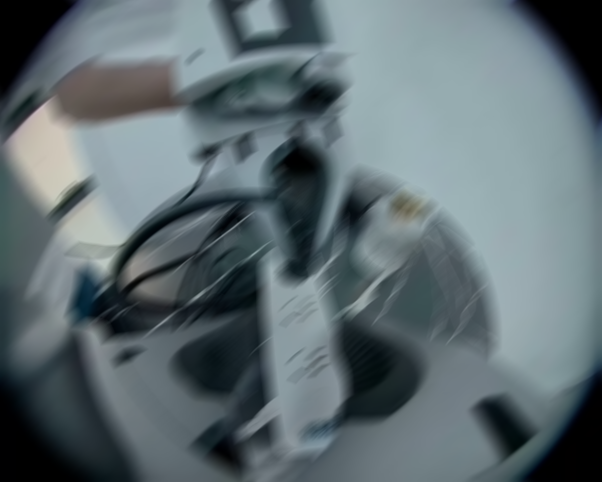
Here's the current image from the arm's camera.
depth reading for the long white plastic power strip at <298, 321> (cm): 10.2
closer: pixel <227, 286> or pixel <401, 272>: pixel <227, 286>
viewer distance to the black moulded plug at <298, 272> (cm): 12.6
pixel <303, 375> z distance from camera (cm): 9.2
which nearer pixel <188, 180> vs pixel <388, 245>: pixel <388, 245>
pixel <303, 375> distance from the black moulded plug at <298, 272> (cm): 9.1
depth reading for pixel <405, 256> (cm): 13.7
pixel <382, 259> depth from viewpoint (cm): 14.8
